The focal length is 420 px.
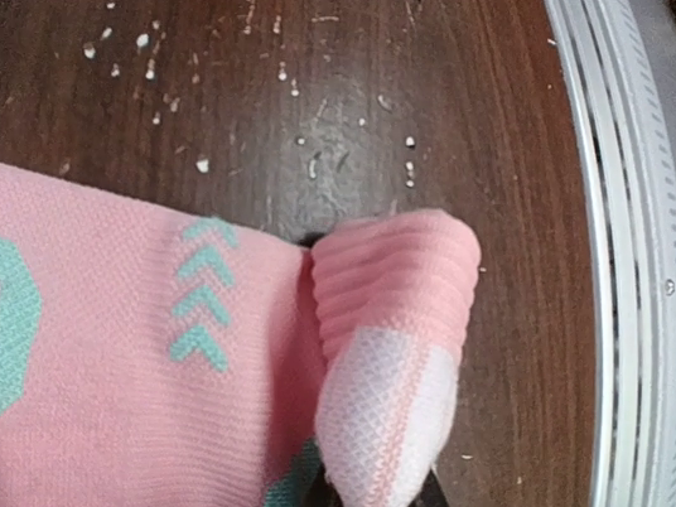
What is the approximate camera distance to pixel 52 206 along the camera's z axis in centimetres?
8.0

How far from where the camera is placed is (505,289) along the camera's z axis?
0.14 meters

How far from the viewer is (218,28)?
0.355ft

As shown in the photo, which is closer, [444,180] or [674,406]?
[444,180]

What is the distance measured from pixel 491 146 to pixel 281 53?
0.08m

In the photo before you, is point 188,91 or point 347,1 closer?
point 188,91

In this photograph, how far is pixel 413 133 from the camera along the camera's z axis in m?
0.13

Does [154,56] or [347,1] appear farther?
[347,1]

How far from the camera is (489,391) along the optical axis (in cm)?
13.5

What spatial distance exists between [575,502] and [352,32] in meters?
0.22

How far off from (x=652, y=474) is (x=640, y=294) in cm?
11.6

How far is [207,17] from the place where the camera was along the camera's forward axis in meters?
0.11

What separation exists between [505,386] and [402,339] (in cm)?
8.3

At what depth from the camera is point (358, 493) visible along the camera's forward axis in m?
0.07

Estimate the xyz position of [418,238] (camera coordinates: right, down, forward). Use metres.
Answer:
(0.017, -0.003, 0.088)

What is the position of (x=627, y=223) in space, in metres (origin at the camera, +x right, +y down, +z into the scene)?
(0.154, -0.016, 0.189)

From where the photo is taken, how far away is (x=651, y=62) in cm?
24.4

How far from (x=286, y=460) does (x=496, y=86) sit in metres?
0.15

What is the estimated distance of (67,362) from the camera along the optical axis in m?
0.08

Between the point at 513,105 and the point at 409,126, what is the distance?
0.195 ft

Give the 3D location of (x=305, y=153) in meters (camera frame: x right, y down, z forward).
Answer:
(-0.009, -0.028, 0.116)

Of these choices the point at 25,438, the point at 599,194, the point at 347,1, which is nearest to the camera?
the point at 25,438

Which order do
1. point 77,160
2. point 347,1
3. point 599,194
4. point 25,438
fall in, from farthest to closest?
point 599,194, point 347,1, point 77,160, point 25,438
